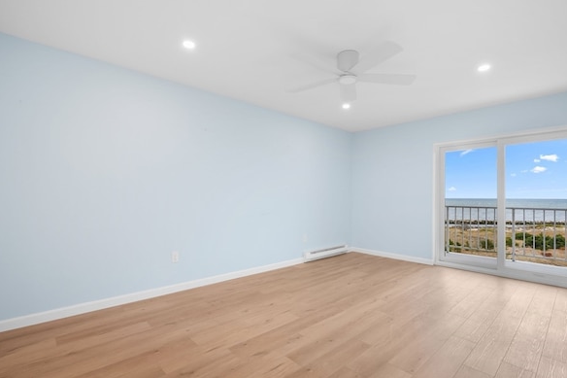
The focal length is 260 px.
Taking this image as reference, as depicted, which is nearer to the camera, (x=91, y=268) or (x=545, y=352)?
(x=545, y=352)

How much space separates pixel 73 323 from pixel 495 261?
5.50m

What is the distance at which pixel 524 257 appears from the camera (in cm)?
427

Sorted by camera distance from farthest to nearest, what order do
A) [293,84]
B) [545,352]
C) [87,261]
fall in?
[293,84]
[87,261]
[545,352]

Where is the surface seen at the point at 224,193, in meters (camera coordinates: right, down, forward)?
(-0.80, 0.07, 3.58)

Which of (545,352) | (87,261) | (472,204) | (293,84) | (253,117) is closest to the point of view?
(545,352)

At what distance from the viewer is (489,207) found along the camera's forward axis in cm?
413

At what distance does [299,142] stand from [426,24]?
2727mm

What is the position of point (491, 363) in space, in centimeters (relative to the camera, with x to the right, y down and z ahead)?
(141, 118, 169)

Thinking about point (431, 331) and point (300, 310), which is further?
point (300, 310)

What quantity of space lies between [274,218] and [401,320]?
2.31 meters

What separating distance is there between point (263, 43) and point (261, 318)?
2.51 metres

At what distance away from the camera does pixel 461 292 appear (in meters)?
3.01

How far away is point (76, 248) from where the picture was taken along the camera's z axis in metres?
2.54

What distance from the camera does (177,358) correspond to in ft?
5.99

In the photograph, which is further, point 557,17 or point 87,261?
point 87,261

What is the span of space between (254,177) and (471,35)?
9.53ft

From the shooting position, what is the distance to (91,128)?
8.67ft

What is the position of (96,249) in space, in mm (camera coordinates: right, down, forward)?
(-1844, 596, 2635)

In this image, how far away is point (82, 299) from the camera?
2.56 m

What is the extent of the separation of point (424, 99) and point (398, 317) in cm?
287

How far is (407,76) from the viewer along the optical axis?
2.25 m

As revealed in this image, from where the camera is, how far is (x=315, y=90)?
11.1ft
